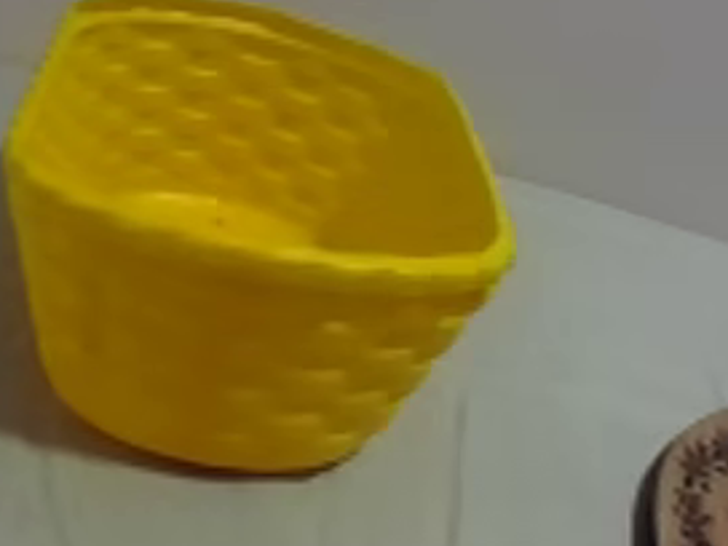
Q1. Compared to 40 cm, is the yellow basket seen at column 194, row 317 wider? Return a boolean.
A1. False

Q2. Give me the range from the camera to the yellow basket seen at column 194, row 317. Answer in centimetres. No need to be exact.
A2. I'd estimate 34 cm.

